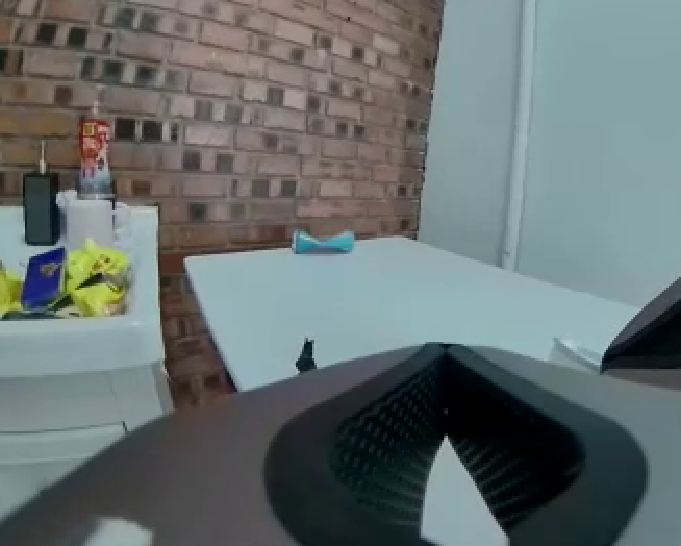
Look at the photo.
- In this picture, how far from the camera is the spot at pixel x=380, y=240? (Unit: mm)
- About 904 mm.
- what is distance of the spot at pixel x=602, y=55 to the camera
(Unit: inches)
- Close to 18.5 in.
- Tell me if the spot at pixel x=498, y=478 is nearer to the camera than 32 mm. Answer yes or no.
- no
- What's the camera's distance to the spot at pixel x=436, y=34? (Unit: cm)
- I'd estimate 90.5 cm.
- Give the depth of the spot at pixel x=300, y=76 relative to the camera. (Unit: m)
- About 0.770 m from the camera.
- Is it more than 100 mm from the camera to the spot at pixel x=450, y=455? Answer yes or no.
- yes
